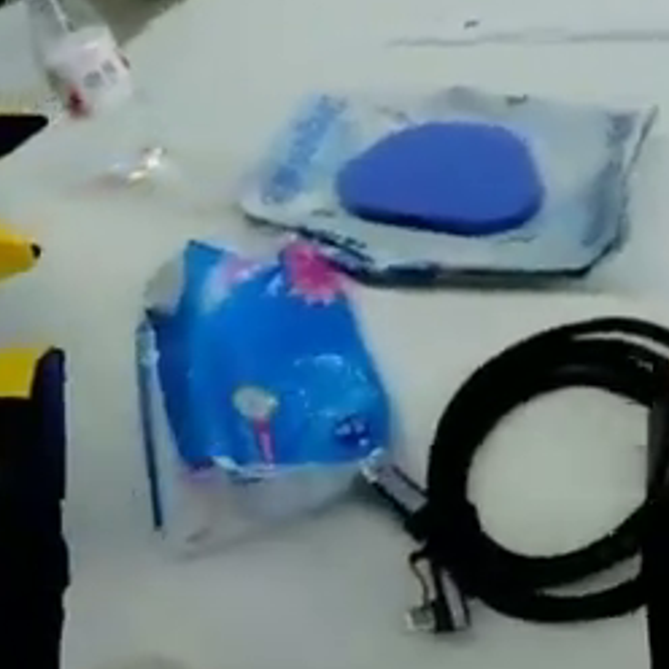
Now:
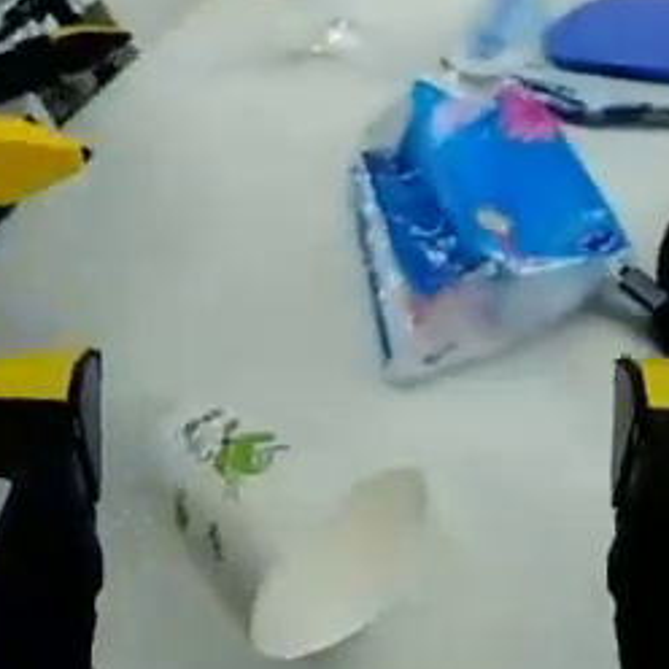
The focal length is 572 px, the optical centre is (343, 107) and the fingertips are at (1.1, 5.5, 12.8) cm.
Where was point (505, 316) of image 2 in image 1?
[263, 504]
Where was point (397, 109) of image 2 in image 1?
[173, 267]
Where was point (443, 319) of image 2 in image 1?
[205, 497]
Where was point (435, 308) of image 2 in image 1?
[198, 485]
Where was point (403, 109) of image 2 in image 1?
[178, 269]
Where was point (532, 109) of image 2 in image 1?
[315, 267]
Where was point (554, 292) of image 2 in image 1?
[310, 485]
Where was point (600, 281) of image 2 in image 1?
[357, 477]
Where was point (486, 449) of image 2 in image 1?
[249, 629]
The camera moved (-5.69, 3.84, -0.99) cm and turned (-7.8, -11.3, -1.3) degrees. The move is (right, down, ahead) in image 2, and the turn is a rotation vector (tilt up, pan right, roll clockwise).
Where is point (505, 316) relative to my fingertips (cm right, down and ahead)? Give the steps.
Match in image 1: (263, 504)
Lens distortion: too large to triangulate
Estimated depth ≈ 18.7 cm
Right of the camera ≈ 5.7 cm
Down from the camera ≈ 7.4 cm
Offset = (right, down, depth) − fingertips = (5.7, 7.4, 18.7) − (1.1, 5.5, 12.8) = (4.6, 1.9, 5.9) cm
Between the fingers? no
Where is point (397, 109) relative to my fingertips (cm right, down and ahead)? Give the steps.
Match in image 1: (173, 267)
Lens distortion: too large to triangulate
Estimated depth ≈ 28.7 cm
Right of the camera = (x − centre x) × depth / focal length = (397 − 343) × 28.7 / 572 = 2.7 cm
Down from the camera = (y − centre y) × depth / focal length = (109 − 107) × 28.7 / 572 = 0.1 cm
Offset = (right, down, depth) − fingertips = (2.7, 0.1, 28.7) − (1.1, 5.5, 12.8) = (1.6, -5.4, 15.9) cm
Between the fingers? no
